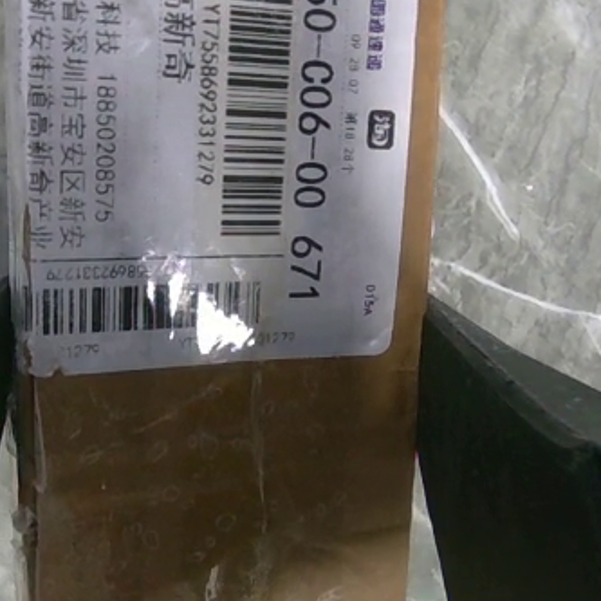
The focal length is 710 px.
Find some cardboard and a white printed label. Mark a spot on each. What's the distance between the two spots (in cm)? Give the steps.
Cardboard: pixel (222, 504), depth ≈ 12.2 cm
White printed label: pixel (215, 87), depth ≈ 11.2 cm
Offset across the image ≈ 7.0 cm
Depth offset = 12.2 - 11.2 = 1.0 cm
Total distance = sqrt(offset across the image^2 + depth offset^2) = sqrt(7.0^2 + 1.0^2) = 7.1 cm
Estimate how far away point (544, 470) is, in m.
0.08
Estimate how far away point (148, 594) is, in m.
0.12
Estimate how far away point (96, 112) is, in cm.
10.7
